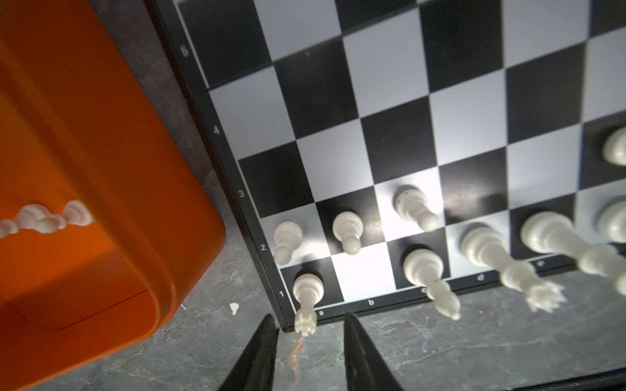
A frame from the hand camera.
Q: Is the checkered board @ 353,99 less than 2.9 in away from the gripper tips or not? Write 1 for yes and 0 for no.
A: 0
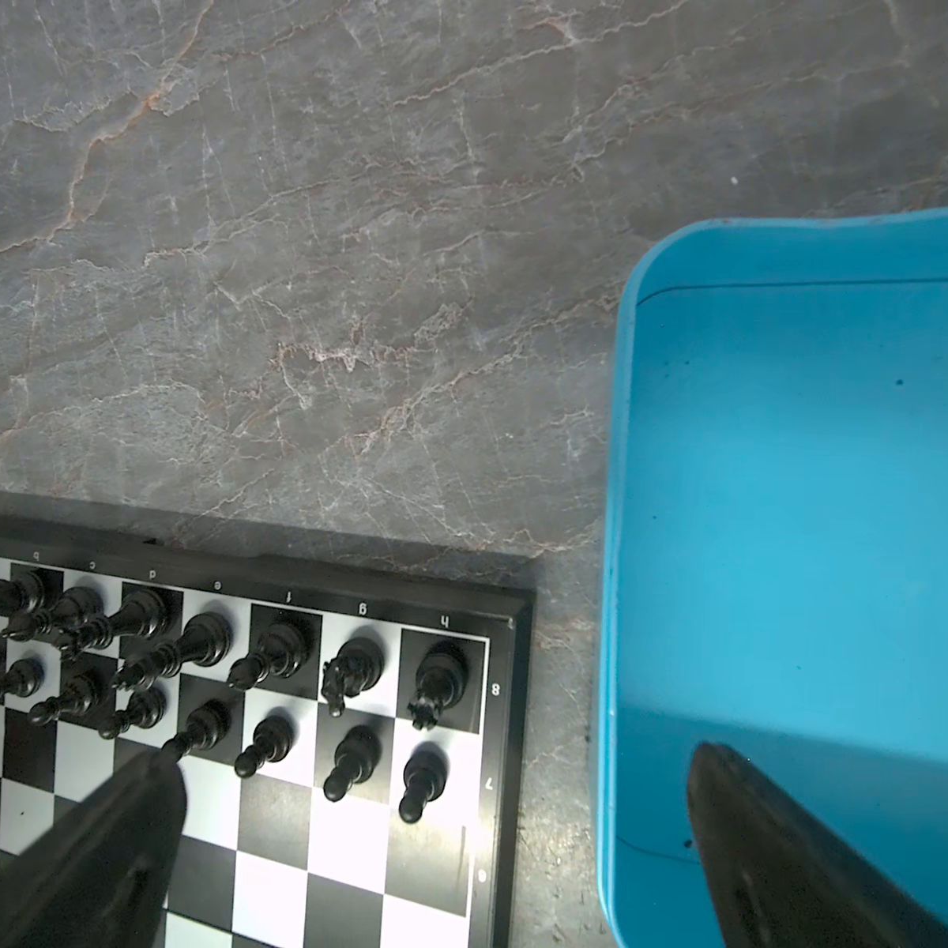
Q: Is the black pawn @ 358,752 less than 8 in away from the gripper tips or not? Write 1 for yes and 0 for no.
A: 1
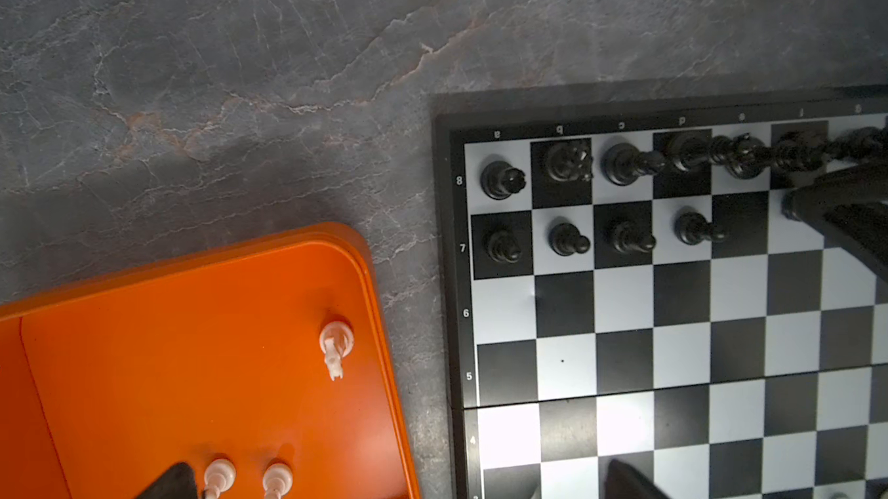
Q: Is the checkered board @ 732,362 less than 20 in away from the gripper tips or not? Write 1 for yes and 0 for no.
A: 1
